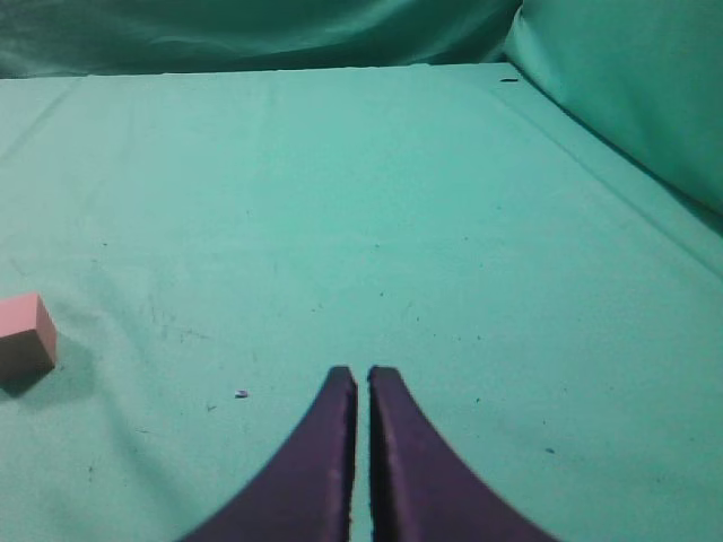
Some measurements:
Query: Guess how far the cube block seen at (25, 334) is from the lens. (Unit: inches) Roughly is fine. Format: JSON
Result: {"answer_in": 11}
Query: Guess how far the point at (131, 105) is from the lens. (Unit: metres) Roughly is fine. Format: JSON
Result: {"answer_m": 0.59}
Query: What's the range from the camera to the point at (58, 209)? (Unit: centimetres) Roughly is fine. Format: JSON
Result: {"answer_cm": 43}
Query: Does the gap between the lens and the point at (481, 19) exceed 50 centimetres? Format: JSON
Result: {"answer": true}
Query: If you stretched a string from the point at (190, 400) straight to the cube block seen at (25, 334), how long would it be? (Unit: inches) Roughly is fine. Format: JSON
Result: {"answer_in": 4}
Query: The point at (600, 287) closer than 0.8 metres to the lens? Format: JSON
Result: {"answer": true}
